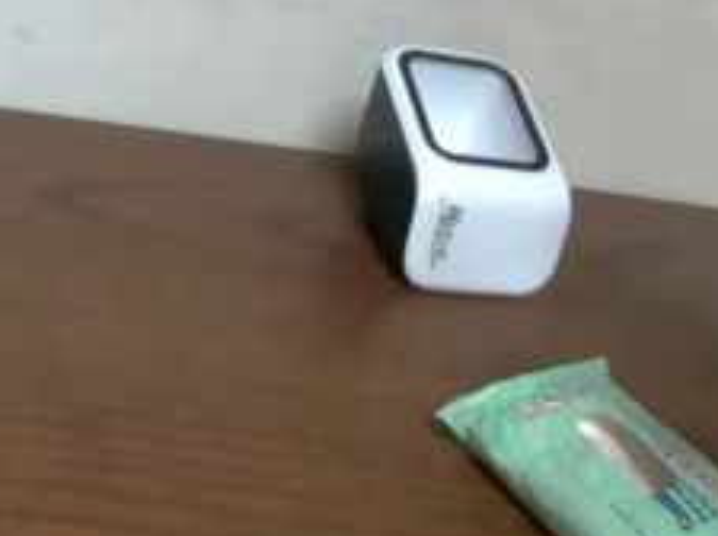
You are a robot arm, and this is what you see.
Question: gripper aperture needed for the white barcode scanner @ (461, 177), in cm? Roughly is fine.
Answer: 11 cm

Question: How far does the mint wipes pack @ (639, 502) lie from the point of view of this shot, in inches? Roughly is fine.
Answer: 14 in

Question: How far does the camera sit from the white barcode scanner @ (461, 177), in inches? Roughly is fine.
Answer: 20 in

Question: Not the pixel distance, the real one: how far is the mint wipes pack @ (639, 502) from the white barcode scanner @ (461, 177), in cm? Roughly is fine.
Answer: 19 cm

